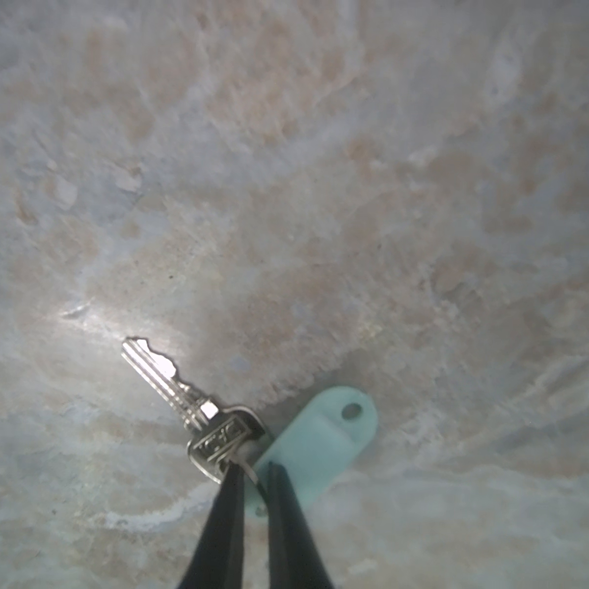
Input: Of the silver key at [220, 426] or the pale mint oblong plastic tag at [332, 430], which one would someone be wrong to call the one on the left in this photo?
Output: the pale mint oblong plastic tag
Input: Scanning the image from left to right, is the pale mint oblong plastic tag at [332, 430] passed before the silver key at [220, 426]?
Output: no
